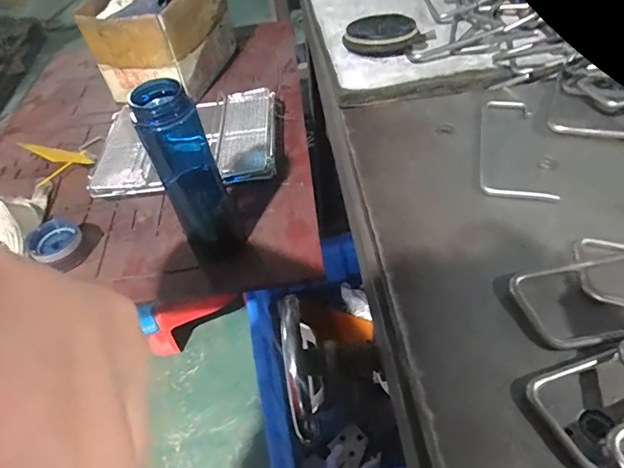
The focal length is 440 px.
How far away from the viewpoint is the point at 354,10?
0.55 meters

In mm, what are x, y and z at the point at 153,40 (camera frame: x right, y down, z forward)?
(-289, -352, 793)

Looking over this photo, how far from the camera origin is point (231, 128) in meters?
0.77

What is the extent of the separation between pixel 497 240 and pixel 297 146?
542mm

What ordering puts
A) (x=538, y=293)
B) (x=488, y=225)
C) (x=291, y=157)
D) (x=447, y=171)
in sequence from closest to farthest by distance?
(x=538, y=293) → (x=488, y=225) → (x=447, y=171) → (x=291, y=157)

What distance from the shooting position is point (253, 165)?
699mm

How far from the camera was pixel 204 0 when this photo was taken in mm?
880

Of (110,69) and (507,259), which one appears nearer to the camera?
(507,259)

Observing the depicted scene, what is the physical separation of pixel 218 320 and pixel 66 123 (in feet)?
2.06

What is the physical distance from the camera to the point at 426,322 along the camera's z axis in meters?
0.26

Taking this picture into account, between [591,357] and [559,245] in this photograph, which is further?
[559,245]

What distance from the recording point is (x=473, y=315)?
26.1 centimetres

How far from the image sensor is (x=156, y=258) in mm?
648

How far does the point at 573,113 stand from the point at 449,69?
0.13 metres

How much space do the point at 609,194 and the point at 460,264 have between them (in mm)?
135

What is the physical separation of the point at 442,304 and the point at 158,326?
3.126 feet

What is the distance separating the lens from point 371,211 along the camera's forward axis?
32.4cm

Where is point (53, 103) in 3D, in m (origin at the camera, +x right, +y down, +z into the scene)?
(-0.587, -0.295, 0.990)

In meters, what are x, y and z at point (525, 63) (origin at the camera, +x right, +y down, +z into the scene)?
(0.211, -0.169, 0.432)

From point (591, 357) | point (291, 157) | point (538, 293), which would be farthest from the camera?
point (291, 157)

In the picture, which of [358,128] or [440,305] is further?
[358,128]

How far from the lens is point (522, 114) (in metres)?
0.38

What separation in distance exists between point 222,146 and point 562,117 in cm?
52.8
